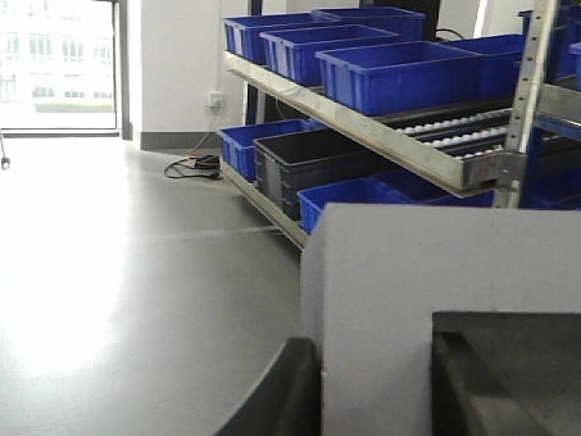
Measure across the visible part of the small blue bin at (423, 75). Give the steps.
True span ≈ 51.3 cm
Opposite edges: (325, 86), (477, 70)
Apparent span = sqrt((477 - 325)^2 + (86 - 70)^2) = 153 px
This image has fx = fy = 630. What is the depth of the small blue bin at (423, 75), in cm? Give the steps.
Depth = focal length * true span / apparent span = 630 * 51.3 / 153 = 211.2 cm
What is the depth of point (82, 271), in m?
2.411
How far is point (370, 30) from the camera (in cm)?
263.8
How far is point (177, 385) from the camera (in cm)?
184.5
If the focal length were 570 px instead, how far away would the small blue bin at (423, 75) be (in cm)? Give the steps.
Depth = focal length * true span / apparent span = 570 * 51.3 / 153 = 191.1 cm
